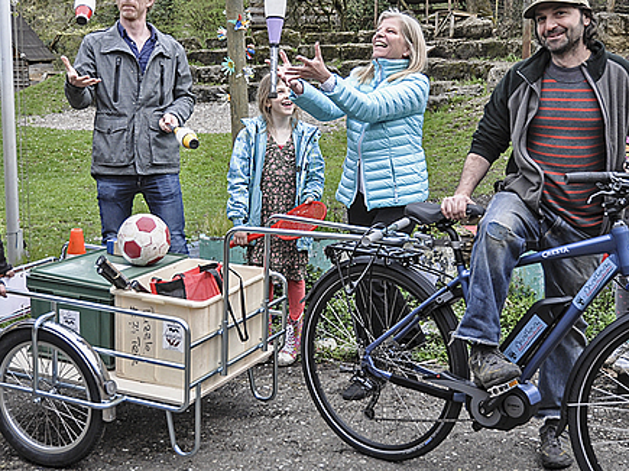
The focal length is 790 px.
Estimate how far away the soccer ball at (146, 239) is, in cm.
373.0
